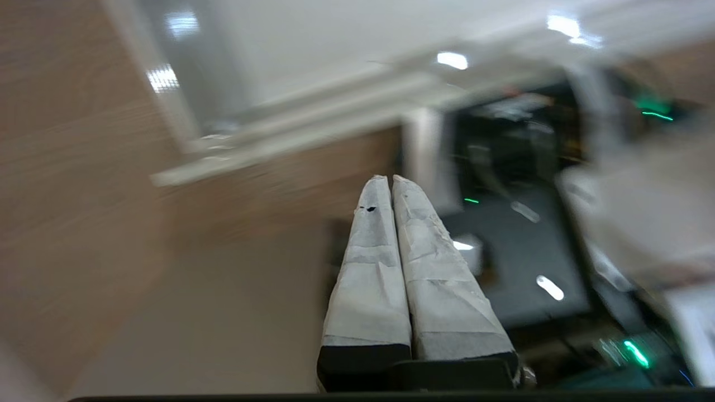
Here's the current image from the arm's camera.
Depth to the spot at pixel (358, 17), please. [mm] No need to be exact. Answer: Approximately 585mm
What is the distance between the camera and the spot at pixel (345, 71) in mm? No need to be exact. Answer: Approximately 623mm
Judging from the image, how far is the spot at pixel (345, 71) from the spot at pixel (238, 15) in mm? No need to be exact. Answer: Approximately 191mm
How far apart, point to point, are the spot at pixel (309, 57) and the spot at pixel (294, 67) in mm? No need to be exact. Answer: Approximately 31mm
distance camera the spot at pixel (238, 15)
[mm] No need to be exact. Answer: Approximately 582mm
